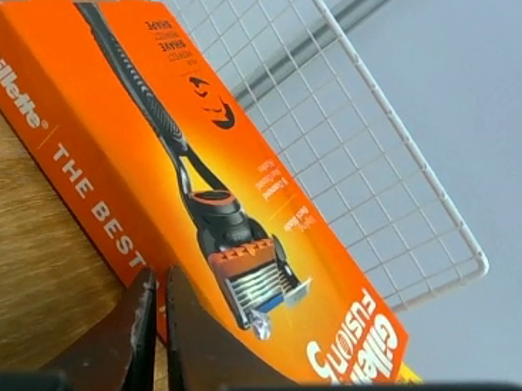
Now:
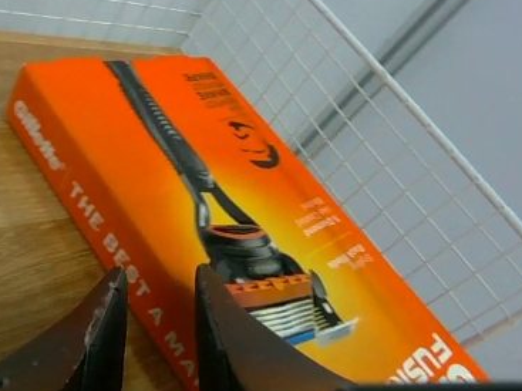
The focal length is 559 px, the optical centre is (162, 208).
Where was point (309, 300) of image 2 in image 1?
[274, 264]
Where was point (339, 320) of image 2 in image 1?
[297, 281]
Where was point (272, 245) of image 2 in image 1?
[242, 210]
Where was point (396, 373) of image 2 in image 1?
[341, 326]
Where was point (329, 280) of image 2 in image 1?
[286, 243]
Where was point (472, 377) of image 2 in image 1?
[396, 340]
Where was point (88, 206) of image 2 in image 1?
moved
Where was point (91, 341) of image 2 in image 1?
on the gripper
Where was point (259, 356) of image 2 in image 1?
on the gripper
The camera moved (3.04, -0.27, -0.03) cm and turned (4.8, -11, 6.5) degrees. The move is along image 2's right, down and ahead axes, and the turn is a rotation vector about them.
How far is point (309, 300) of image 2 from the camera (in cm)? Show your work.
In image 1: (274, 264)
Lens distortion: small
Corrected for the turn = (274, 264) rotated by (-4.8, 11, -6.5) degrees = (402, 296)
Parallax in x = 402 − 309 = 93 px
Pixels from centre = 402 − 162 = 240 px
Depth = (focal length × move right − pixels from centre × move ahead) / parallax = (559 × 3.04 − 240 × (-0.03)) / 93 = (1699.36 − (-7.2)) / 93 = 1706.56 / 93 = 18.4 cm
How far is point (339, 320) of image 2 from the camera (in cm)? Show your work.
In image 1: (297, 281)
Lens distortion: small
Corrected for the turn = (297, 281) rotated by (-4.8, 11, -6.5) degrees = (431, 313)
Parallax in x = 431 − 339 = 92 px
Pixels from centre = 431 − 162 = 269 px
Depth = (focal length × move right − pixels from centre × move ahead) / parallax = (559 × 3.04 − 269 × (-0.03)) / 92 = (1699.36 − (-8.07)) / 92 = 1707.43 / 92 = 18.6 cm
